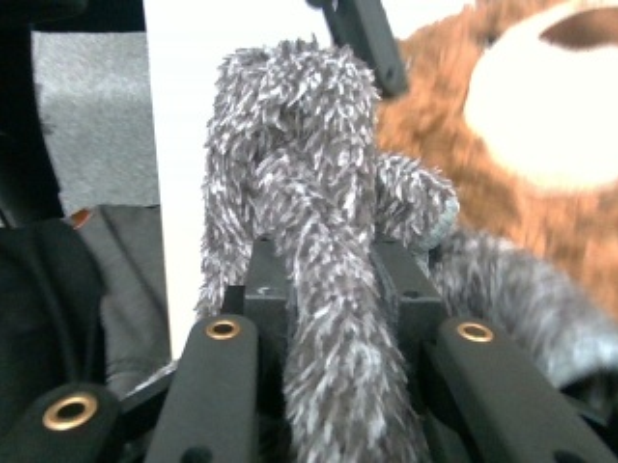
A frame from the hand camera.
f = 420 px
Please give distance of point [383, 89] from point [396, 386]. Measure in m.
0.098 m.
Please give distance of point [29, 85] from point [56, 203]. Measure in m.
0.148 m.
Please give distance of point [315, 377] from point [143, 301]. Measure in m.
0.246 m.
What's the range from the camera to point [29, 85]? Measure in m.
0.348 m.
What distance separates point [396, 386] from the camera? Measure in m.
0.068 m.
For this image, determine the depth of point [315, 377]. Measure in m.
0.066 m.
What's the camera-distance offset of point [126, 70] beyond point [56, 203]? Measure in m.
0.870 m.
